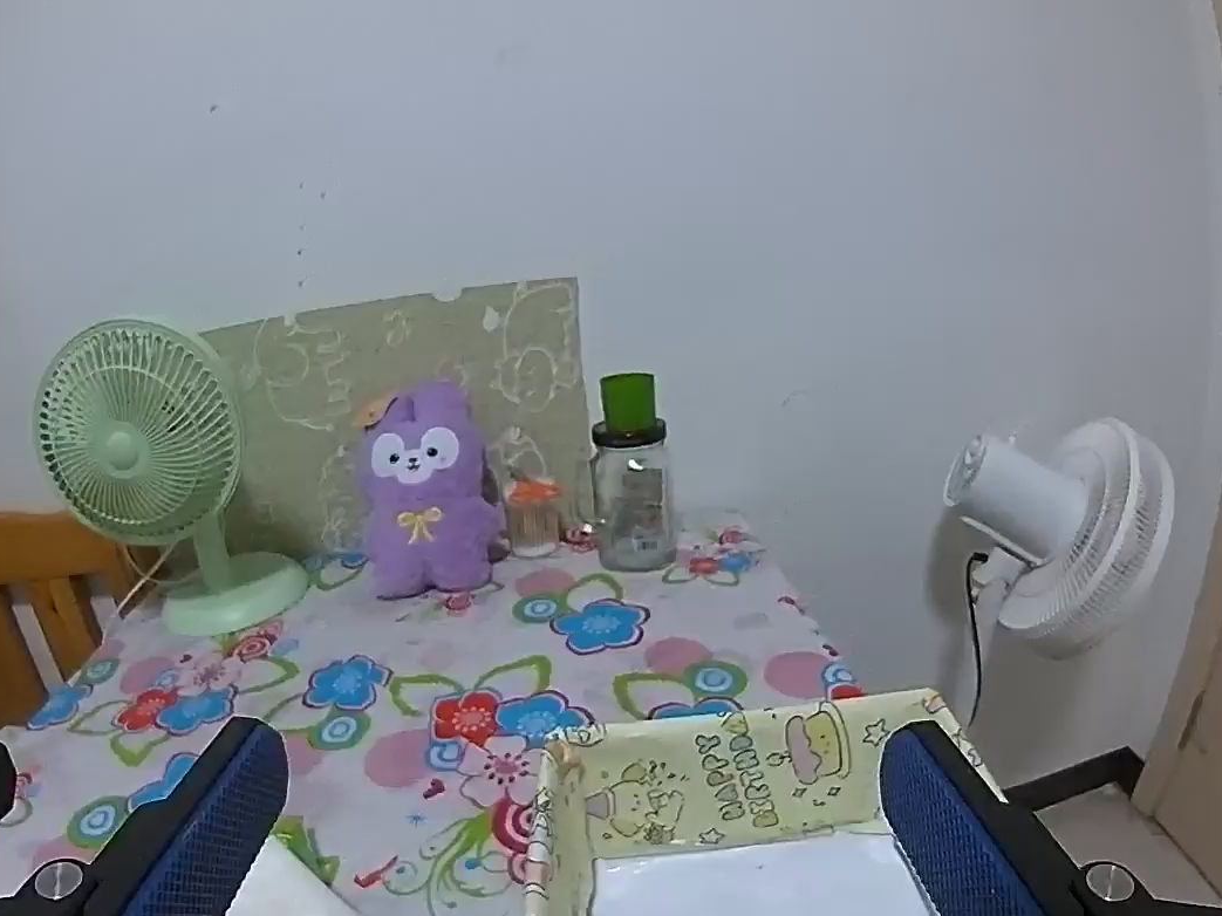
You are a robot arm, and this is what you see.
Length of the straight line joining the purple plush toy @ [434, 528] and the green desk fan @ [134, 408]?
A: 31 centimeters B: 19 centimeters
A: 31 centimeters
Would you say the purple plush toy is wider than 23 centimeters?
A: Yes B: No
B: No
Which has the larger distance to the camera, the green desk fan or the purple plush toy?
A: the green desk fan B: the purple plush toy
B: the purple plush toy
